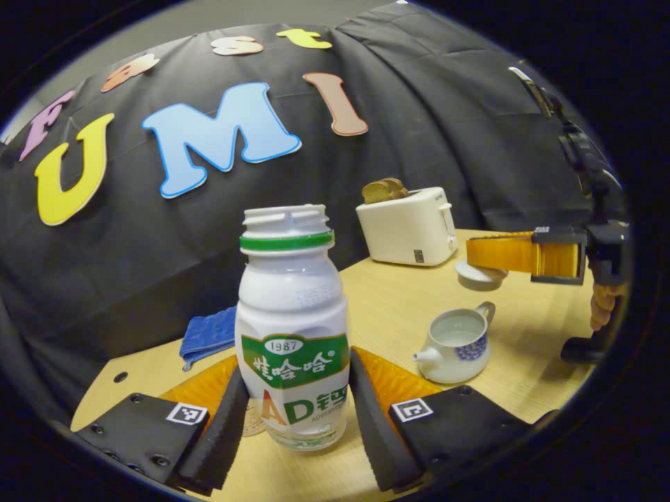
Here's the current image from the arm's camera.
The spot at pixel (319,111) — depth? Answer in meters. Format: JSON
Answer: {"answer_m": 0.533}
Could you figure out which of the spot at pixel (179,133) and the spot at pixel (409,162) is farther away? Format: JSON
Answer: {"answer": "spot at pixel (409,162)"}
need distance the spot at pixel (409,162) to the spot at pixel (319,111)
Answer in meters. Format: JSON
Answer: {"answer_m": 0.336}
Which is nearest the camera out of the spot at pixel (448,303) and the spot at pixel (250,247)? Format: JSON
Answer: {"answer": "spot at pixel (250,247)"}
Is the spot at pixel (441,254) nearer than 1 m to the camera or not? Format: JSON
Answer: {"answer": true}
What's the camera depth reading for the spot at pixel (108,259)? Answer in meters. Format: JSON
Answer: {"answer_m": 0.346}
